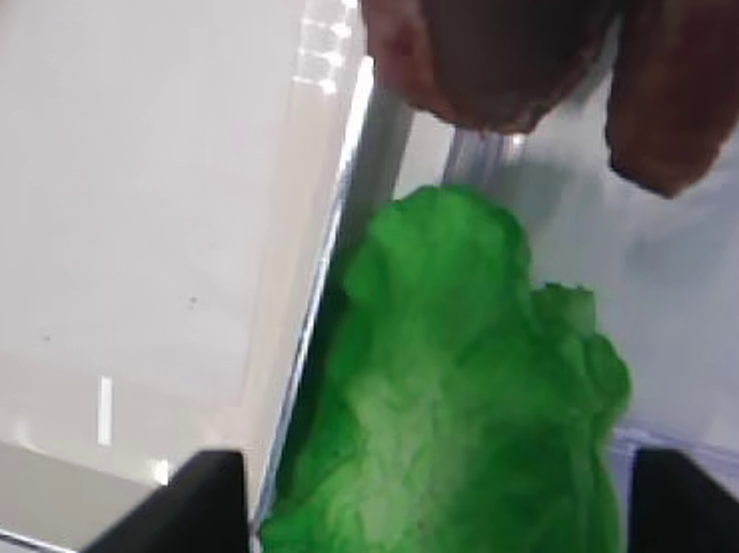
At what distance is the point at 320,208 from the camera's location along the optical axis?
232 millimetres

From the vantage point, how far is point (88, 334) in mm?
251

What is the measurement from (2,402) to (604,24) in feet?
0.581

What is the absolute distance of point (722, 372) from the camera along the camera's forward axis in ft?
0.736

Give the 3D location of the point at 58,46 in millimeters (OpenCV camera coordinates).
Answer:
(-71, -52, 233)

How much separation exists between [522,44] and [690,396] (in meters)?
0.104

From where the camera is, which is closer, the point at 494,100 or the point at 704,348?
the point at 494,100

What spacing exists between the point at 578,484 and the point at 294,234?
0.111 metres

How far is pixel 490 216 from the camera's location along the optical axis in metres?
0.177

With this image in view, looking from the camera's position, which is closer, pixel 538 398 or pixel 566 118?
pixel 538 398

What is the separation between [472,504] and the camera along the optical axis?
164 mm

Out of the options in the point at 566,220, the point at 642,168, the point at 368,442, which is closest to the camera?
the point at 642,168

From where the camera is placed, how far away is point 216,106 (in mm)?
230

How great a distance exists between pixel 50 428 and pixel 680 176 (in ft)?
0.599

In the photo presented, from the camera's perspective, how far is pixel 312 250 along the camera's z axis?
23.5cm

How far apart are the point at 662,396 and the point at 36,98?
0.163 meters

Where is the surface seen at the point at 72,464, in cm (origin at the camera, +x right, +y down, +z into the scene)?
(-7.7, 4.9, 26.1)

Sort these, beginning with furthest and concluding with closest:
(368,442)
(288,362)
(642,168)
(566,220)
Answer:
(288,362) → (566,220) → (368,442) → (642,168)

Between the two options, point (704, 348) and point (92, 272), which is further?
point (92, 272)

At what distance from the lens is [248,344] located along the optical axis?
24.4 cm

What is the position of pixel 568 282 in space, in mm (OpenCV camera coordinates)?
(47, 1, 225)

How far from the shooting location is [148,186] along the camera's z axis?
0.781 ft

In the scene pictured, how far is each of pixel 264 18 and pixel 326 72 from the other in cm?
1.8
